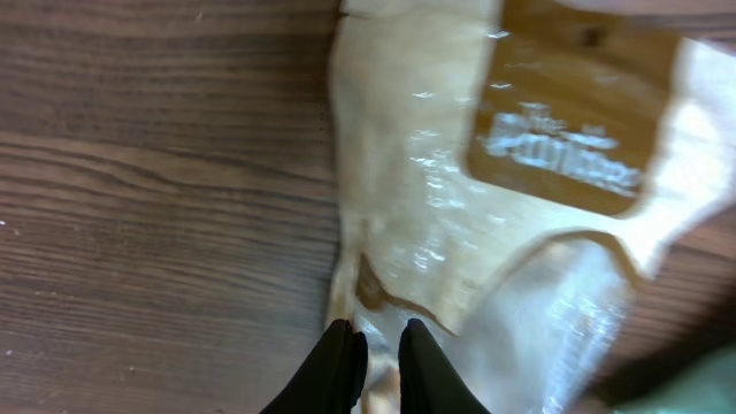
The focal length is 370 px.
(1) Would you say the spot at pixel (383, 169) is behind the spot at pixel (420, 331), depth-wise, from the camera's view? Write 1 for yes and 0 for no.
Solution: 1
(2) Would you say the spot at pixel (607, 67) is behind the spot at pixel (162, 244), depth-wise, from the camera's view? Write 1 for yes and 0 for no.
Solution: 0
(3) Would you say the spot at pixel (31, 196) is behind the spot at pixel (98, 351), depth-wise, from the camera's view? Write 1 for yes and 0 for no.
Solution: 0
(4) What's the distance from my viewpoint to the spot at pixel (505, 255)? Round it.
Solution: 0.16 metres
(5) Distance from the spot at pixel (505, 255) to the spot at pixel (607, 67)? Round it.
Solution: 0.08 metres
